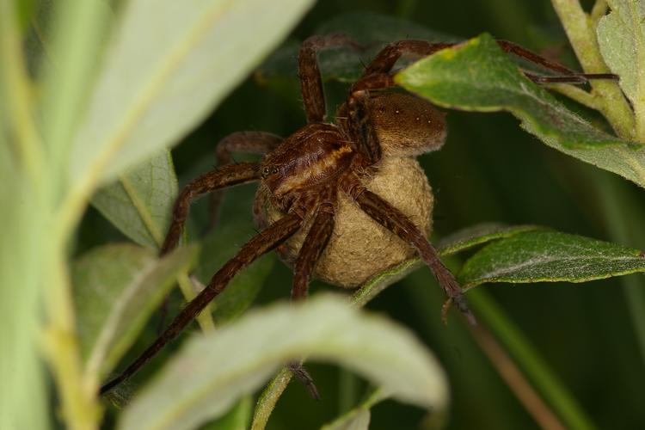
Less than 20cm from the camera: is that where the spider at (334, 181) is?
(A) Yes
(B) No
A
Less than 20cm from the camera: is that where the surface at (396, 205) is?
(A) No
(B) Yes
B
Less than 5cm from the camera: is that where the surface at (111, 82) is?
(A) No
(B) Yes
A
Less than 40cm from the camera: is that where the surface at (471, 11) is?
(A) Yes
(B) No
A
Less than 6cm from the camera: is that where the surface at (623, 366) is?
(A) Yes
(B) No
B
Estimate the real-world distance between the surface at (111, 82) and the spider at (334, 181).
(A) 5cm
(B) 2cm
A
